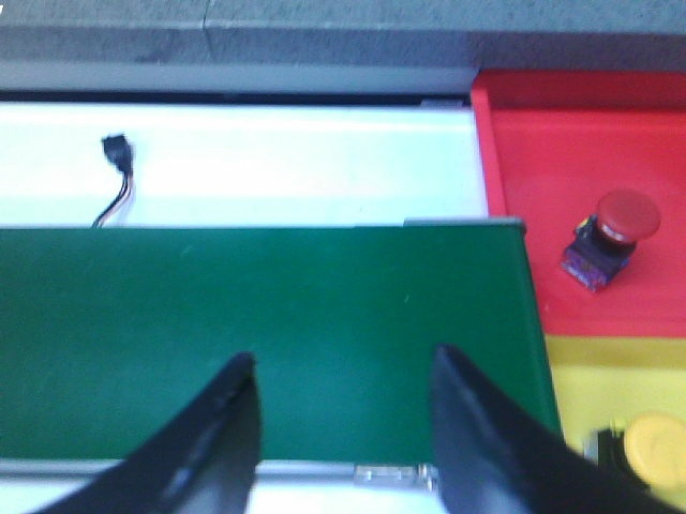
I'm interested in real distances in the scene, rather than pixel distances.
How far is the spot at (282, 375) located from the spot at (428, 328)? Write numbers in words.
Eighty-eight millimetres
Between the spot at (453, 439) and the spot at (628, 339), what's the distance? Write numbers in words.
Three hundred one millimetres
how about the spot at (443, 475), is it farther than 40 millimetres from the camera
Yes
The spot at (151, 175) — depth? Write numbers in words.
Four hundred fifty-three millimetres
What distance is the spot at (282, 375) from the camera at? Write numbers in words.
Two hundred ninety-five millimetres
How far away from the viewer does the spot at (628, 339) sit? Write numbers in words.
Three hundred forty-one millimetres
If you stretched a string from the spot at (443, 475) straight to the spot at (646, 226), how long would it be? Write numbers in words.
Two hundred eighty-eight millimetres
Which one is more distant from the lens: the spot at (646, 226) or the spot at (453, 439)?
The spot at (646, 226)
